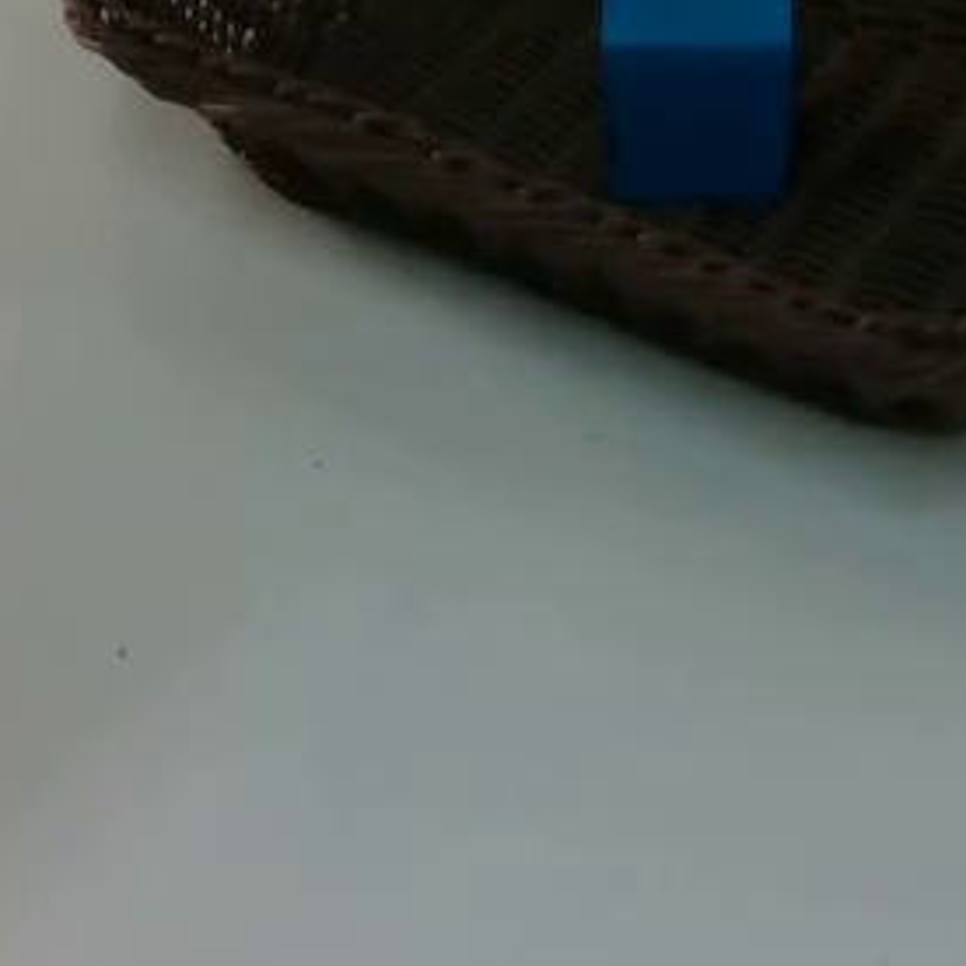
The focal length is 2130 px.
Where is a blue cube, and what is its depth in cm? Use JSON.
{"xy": [694, 61], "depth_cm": 53.8}
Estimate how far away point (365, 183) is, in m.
0.56
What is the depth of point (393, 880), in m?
0.46
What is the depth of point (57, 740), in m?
0.48
